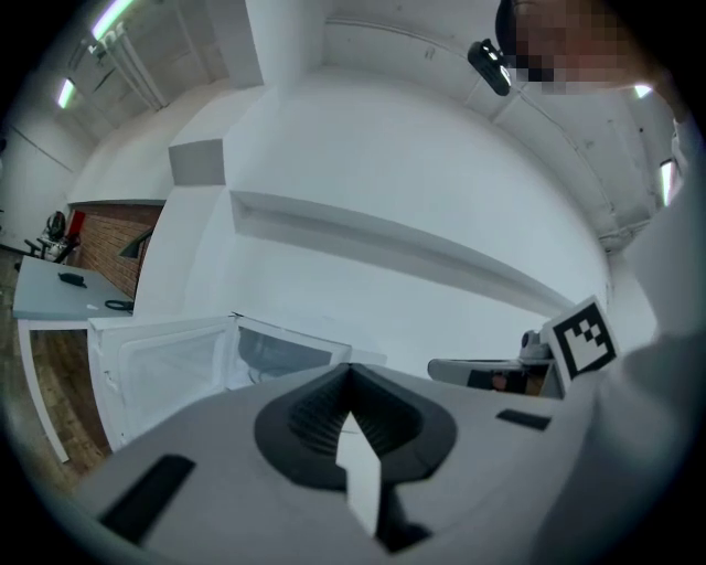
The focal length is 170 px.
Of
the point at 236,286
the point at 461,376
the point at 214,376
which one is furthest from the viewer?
the point at 236,286

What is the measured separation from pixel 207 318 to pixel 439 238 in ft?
2.73

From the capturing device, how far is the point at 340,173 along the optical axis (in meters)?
0.63

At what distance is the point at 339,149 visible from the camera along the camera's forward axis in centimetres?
64.9

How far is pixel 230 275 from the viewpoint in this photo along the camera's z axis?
27.17 inches

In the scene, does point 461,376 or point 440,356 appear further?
point 440,356

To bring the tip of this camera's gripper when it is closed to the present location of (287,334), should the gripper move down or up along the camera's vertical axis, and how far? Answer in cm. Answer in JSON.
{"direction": "down", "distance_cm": 8.9}

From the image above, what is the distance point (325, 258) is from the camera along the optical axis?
749 millimetres

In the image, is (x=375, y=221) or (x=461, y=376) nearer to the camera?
(x=461, y=376)

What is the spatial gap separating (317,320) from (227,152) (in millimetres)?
829

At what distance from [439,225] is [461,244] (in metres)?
0.13

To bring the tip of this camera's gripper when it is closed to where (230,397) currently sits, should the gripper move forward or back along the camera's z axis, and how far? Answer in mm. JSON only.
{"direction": "back", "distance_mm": 56}

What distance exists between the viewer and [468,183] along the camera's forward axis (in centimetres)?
70.2

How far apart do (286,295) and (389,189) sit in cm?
64.5

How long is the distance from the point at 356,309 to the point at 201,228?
75.4cm

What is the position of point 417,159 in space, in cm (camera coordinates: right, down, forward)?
(32.2, -61.5, 68.5)

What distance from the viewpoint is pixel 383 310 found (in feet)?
2.44

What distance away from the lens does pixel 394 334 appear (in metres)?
0.73

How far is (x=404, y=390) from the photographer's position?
7.1cm

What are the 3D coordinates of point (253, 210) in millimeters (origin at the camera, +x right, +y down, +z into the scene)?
(-512, -375, 742)

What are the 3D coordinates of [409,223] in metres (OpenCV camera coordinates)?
(0.232, -0.242, 0.634)

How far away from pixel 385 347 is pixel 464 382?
0.62m

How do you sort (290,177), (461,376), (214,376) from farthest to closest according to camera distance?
(290,177) > (214,376) > (461,376)

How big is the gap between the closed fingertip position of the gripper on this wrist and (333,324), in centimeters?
62.2

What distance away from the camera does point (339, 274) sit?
0.75 metres

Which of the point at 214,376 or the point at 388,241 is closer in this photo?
the point at 214,376

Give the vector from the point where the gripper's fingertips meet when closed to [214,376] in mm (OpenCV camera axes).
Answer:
(-378, 199, 224)
